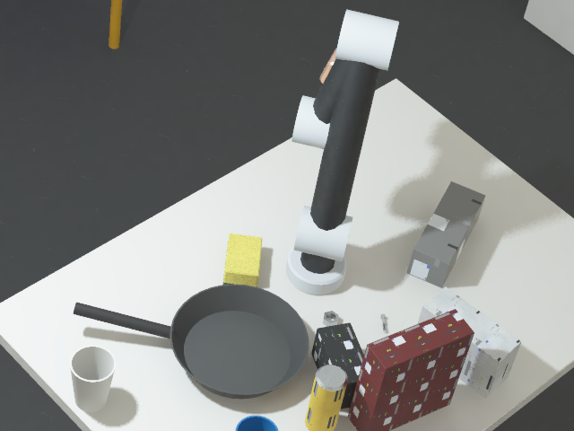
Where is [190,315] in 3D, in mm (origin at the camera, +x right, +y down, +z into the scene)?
(-168, 175, 2727)

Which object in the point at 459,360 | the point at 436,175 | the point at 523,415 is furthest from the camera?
the point at 523,415

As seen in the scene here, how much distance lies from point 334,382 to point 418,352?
5.67 inches

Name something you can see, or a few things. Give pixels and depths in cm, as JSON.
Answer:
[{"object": "box", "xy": [446, 234], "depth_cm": 287.4}, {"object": "pan", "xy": [228, 338], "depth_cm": 272.6}]

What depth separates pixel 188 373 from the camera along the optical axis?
261.3 cm

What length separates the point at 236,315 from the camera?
276.4 cm

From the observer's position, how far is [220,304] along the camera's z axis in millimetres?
2761

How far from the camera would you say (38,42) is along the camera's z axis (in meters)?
4.122

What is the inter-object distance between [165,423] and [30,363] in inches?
10.02

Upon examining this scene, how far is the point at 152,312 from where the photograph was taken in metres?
2.749

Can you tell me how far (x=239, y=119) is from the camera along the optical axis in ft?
13.192

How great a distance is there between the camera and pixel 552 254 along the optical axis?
9.743 feet

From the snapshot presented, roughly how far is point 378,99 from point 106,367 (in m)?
0.930

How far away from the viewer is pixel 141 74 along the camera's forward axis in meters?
4.088

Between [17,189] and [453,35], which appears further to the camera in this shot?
[453,35]

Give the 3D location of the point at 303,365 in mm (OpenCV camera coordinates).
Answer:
(29, 261, 2712)

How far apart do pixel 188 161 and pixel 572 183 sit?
0.989 meters

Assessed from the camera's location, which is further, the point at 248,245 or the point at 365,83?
the point at 248,245
